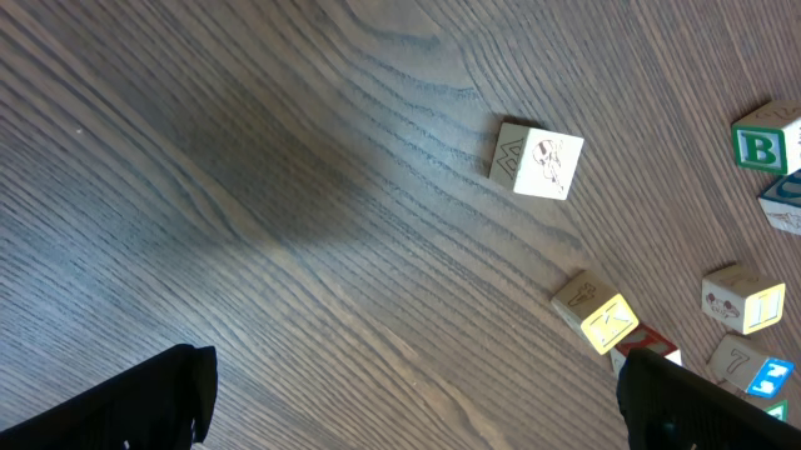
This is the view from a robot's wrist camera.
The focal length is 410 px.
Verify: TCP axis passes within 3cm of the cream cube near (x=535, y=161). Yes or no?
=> No
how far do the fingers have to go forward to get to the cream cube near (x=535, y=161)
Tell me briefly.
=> 11.3cm or so.
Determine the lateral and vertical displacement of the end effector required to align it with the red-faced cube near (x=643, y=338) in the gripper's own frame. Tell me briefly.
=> Move 16.3cm to the right and 11.5cm down.
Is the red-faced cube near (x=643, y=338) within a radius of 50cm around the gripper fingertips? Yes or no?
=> Yes
